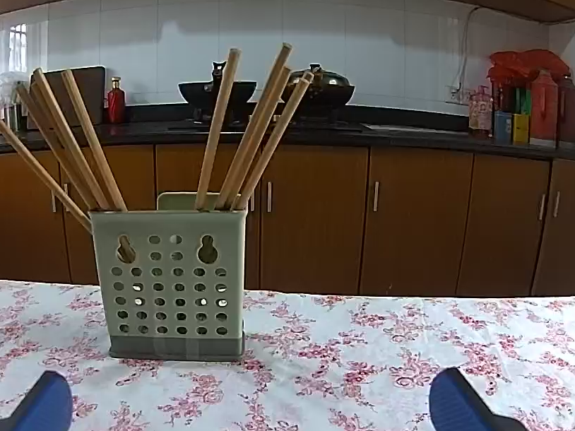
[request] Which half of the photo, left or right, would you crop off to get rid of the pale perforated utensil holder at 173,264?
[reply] left
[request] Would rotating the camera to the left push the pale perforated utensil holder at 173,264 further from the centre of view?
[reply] no
